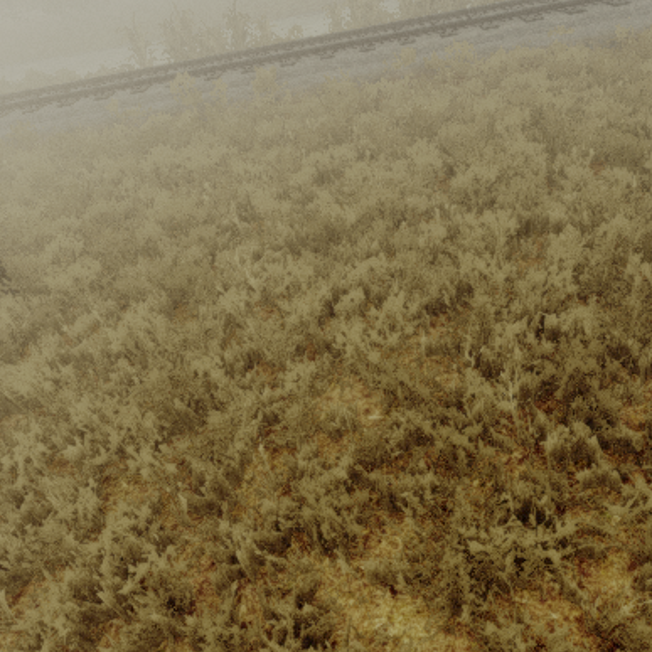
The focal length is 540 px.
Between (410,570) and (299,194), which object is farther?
(299,194)

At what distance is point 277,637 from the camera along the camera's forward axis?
307 cm

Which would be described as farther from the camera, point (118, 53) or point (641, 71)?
point (118, 53)

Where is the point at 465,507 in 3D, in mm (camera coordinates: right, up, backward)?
(818, -1066, -3054)

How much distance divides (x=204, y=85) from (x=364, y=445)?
490 inches

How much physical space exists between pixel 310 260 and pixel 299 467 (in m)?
2.98

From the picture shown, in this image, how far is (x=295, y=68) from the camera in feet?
44.5

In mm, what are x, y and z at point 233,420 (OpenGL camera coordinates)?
(-790, -828, -4640)

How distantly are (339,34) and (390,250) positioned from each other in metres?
11.0

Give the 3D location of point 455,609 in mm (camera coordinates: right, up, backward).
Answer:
(786, -1713, -3134)

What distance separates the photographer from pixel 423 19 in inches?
583

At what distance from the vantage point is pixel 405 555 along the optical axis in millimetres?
3544

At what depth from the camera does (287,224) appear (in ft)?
23.1

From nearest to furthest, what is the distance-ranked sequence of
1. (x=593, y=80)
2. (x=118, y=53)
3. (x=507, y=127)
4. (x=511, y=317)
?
(x=511, y=317)
(x=507, y=127)
(x=593, y=80)
(x=118, y=53)

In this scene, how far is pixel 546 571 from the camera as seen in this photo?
327cm

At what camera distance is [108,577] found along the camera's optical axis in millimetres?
3451

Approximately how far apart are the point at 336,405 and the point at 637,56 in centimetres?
905

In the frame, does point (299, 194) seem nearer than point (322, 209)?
No

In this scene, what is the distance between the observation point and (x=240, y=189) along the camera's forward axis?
8505 millimetres

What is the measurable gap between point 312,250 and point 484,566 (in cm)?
479

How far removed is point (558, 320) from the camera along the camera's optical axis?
4767 millimetres

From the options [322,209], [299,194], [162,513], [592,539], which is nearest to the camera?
[592,539]

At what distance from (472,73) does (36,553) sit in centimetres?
1164
